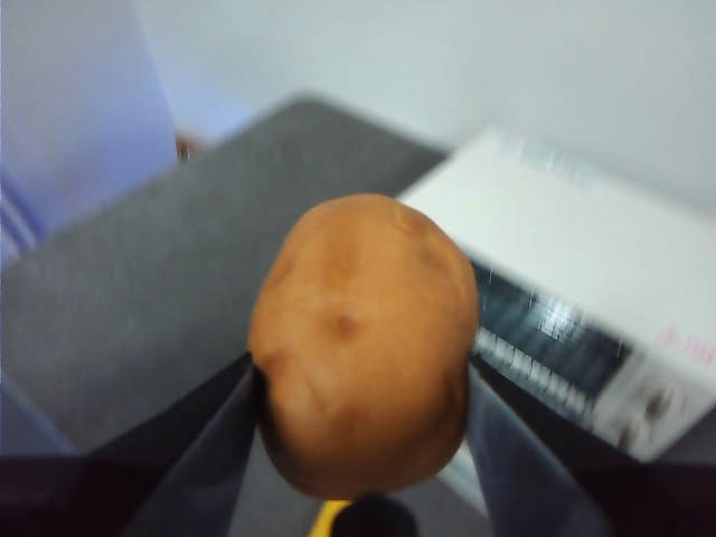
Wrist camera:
How wide is the potato where the fingers would close on it? Answer in cm.
5.3 cm.
Depth of the potato from the viewer? Answer in cm.
10.8 cm.
